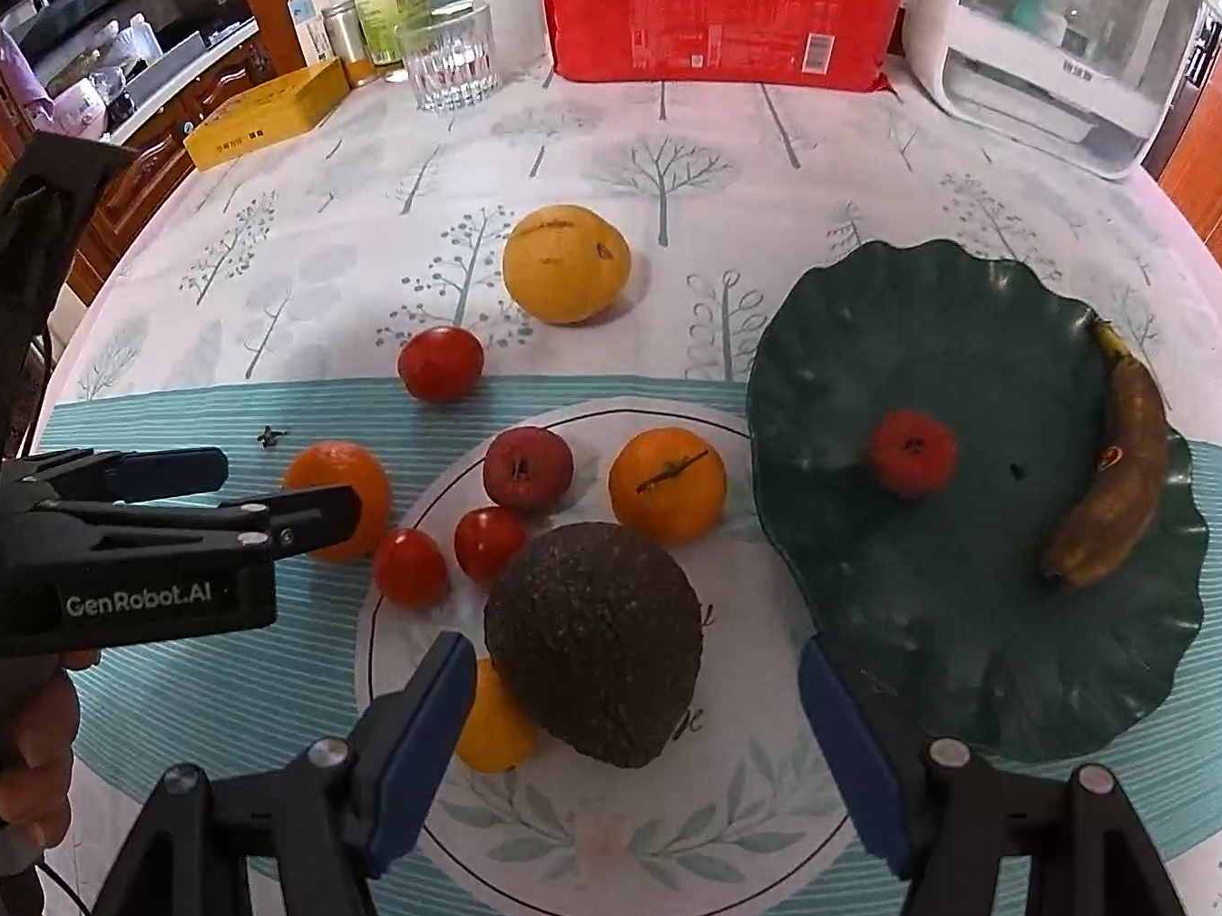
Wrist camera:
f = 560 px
In reality, the avocado is 6.3 centimetres wide.
Between the ribbed tumbler and the green leaf plate, the more distant from the lens is the ribbed tumbler.
